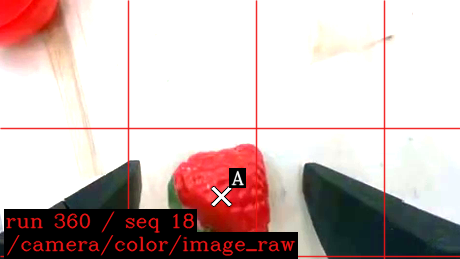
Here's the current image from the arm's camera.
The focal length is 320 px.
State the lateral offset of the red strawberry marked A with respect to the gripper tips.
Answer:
3 mm left
